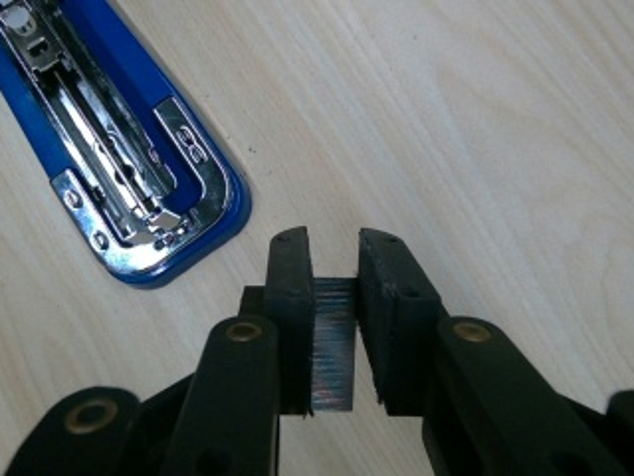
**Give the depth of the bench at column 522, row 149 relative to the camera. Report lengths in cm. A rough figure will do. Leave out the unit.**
16

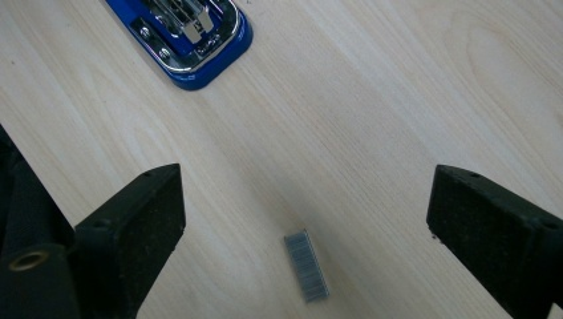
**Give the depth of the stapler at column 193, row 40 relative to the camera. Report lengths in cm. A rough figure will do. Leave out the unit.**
15

